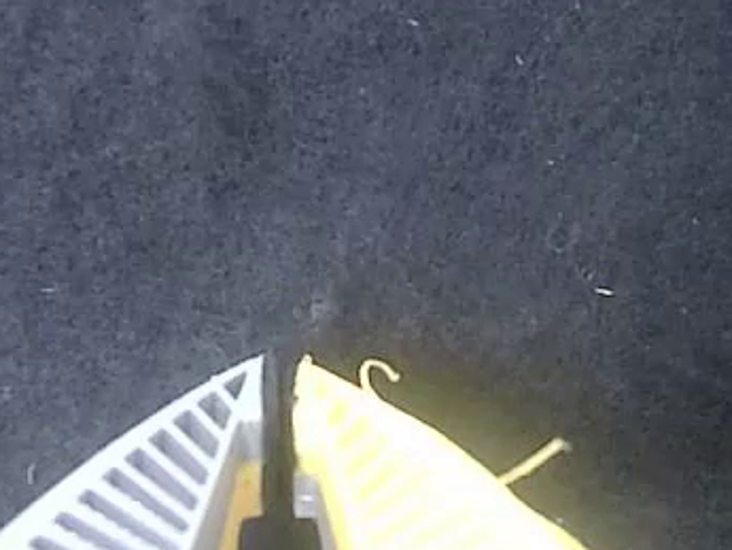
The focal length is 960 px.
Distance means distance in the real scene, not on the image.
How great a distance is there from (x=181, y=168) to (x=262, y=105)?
0.01m

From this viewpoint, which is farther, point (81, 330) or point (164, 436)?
point (81, 330)

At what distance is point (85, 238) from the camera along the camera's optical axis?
131mm

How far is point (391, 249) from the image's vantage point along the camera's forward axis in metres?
0.13

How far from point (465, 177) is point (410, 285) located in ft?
0.06

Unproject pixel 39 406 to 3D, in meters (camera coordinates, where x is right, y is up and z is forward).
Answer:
(-0.044, -0.018, 0.131)

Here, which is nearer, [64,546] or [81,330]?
[64,546]

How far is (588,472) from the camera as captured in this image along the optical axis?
5.31 inches

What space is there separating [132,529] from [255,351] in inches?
1.74

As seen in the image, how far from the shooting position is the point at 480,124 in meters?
0.13

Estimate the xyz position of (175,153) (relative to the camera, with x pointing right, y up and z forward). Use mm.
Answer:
(-26, 17, 132)

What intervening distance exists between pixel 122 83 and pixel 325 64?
28mm

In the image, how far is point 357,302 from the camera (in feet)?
0.44

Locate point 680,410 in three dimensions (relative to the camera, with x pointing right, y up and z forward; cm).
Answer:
(4.4, -1.9, 13.6)

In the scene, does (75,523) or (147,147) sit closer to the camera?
(75,523)

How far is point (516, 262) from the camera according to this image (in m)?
0.13

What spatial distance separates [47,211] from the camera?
131 mm

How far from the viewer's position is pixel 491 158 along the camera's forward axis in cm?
13.4

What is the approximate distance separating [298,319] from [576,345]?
1.53 inches

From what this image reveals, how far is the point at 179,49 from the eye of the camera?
13.2 cm
